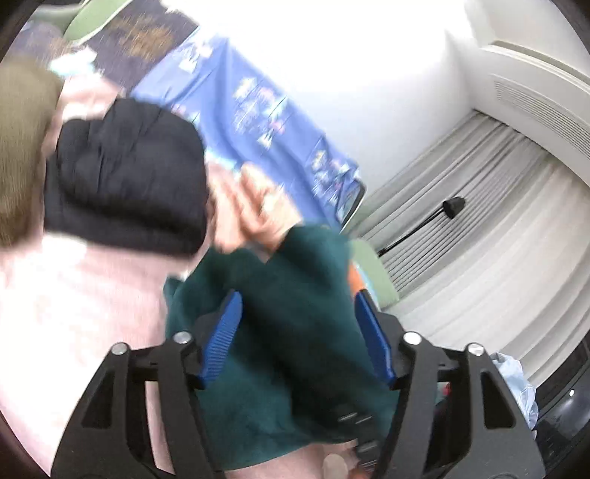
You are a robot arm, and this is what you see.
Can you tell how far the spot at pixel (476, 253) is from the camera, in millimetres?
1169 mm
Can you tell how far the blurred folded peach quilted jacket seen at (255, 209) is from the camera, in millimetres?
410 mm
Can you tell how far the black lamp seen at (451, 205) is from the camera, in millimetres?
1197 mm
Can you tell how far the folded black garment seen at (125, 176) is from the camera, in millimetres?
199 mm
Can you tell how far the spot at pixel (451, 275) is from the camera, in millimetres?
1242 mm
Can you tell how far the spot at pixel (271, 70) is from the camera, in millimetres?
1018 mm
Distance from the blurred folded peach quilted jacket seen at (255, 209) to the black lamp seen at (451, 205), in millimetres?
1325 mm
